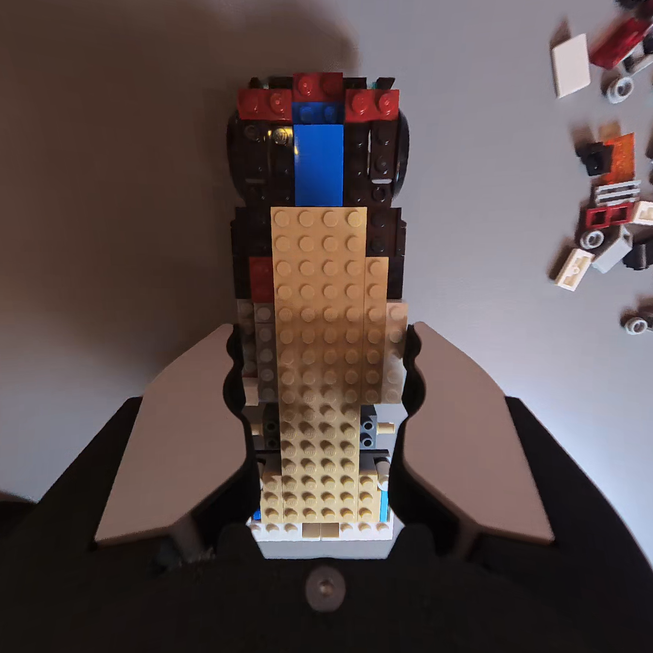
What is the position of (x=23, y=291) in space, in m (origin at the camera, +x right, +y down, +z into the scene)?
(-0.136, -0.015, 0.155)

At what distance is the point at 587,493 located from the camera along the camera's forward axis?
6.5 centimetres

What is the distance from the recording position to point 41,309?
0.157 meters

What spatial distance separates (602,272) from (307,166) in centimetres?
13.0

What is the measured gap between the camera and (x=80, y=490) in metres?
0.065

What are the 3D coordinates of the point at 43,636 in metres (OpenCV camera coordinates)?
(-0.039, 0.043, 0.045)

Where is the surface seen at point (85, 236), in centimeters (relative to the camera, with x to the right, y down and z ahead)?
(-10.3, -3.8, 14.9)

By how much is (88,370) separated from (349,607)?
16.9 cm

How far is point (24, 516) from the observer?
17.8cm

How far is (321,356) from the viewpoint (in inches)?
5.05

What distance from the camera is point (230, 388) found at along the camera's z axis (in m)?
0.096

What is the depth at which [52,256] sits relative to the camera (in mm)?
151

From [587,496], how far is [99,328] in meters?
0.185

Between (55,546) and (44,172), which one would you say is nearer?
(55,546)

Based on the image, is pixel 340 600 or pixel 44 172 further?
pixel 44 172

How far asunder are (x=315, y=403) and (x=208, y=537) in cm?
7.1

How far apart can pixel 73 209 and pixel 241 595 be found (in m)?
0.162

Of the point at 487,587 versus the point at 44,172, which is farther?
the point at 44,172

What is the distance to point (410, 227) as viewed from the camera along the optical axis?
148mm

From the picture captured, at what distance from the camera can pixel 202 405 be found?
86 mm

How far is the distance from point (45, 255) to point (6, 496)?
141 millimetres
